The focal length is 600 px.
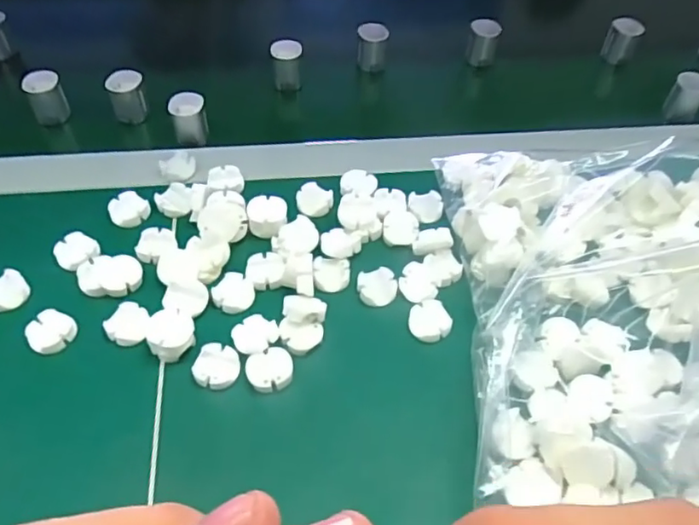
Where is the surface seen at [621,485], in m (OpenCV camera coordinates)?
(0.147, 0.121, 0.324)

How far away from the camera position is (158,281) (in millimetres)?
400

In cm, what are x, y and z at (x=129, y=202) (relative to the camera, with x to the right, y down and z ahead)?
(-16.3, -4.5, 44.4)

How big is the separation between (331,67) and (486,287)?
317 millimetres

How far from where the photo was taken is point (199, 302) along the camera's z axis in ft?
1.283

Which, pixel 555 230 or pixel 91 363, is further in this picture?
pixel 555 230

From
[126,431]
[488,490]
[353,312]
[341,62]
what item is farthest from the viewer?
[341,62]

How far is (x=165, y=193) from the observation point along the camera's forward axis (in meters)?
0.451

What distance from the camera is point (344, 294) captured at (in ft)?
1.327

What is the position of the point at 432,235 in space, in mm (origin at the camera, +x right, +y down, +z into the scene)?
(58, -19, 415)

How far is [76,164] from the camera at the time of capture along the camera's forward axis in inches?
18.27

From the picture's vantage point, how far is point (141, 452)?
0.340 meters

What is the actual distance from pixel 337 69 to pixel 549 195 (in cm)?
27.2

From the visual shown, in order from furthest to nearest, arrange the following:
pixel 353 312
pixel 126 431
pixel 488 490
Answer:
pixel 353 312 > pixel 126 431 > pixel 488 490

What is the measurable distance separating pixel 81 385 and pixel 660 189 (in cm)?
42.3

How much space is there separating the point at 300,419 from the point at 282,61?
13.20 inches

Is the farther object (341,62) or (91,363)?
(341,62)

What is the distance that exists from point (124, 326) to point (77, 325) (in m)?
0.032

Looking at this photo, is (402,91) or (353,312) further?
(402,91)

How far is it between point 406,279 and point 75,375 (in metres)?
0.220

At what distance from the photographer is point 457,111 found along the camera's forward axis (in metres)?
0.633

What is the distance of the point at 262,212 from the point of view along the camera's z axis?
16.87 inches

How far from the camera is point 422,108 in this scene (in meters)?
0.622
